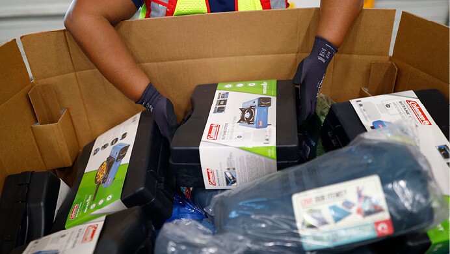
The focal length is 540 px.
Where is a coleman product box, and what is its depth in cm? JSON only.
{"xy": [235, 133], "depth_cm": 129.8}
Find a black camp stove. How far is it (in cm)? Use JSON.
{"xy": [248, 118], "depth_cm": 134.6}
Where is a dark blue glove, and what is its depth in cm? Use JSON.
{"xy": [313, 75], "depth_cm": 142.5}
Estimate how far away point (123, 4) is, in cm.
148.4
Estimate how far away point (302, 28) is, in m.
1.48
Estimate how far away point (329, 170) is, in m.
1.07
